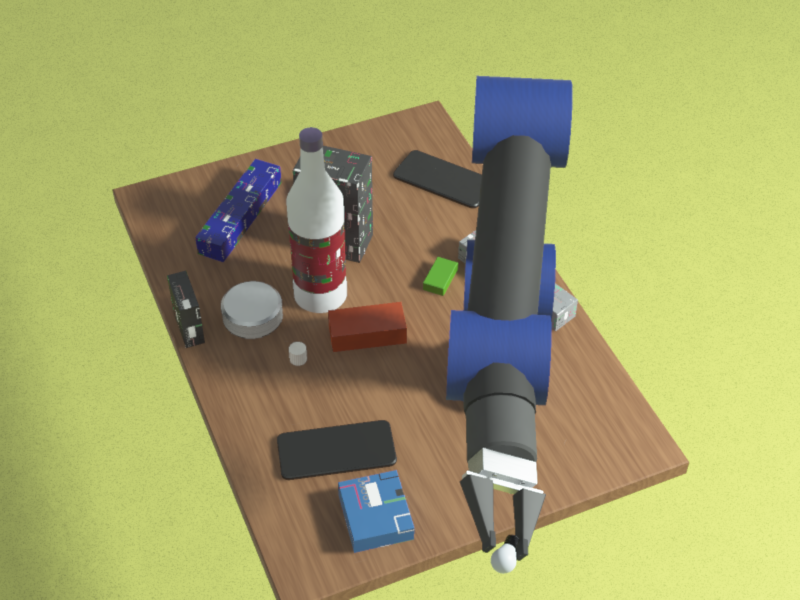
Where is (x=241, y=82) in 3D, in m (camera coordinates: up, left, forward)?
(0.606, 0.441, 3.687)

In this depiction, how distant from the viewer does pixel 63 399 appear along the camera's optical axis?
9.646ft

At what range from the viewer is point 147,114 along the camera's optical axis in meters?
3.59

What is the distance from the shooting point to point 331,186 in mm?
1753

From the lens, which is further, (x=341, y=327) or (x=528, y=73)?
(x=528, y=73)

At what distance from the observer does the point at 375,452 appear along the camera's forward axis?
5.643 ft

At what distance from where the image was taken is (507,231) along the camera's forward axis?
1.47 meters

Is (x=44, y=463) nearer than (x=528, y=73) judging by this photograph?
Yes

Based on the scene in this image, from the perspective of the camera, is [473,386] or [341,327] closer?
[473,386]

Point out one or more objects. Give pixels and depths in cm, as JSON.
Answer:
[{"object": "phone", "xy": [440, 178], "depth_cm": 207.0}, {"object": "block", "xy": [367, 326], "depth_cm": 183.1}]

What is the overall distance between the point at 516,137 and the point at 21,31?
8.892ft

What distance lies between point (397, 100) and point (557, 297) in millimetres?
1868

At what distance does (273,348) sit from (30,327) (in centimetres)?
141.0

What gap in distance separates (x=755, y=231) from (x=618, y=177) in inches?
14.78

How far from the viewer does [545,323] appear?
1440 millimetres

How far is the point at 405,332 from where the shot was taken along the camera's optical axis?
183.6 centimetres

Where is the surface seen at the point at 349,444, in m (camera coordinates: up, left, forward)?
(-0.189, 0.066, 1.728)

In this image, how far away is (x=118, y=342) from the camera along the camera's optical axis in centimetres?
305.2
